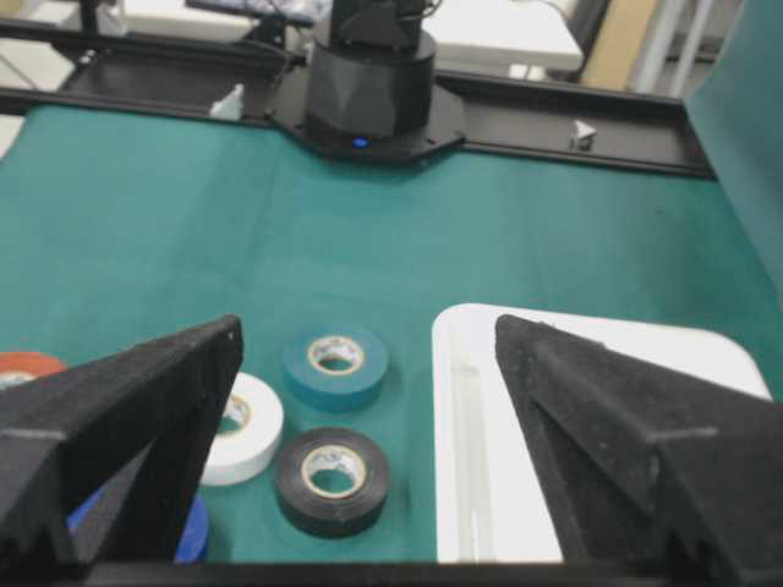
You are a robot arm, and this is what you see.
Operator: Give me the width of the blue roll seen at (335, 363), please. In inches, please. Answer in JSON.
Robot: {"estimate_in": 2.6}
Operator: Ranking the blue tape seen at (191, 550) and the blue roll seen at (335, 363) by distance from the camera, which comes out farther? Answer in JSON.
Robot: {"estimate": "blue roll"}
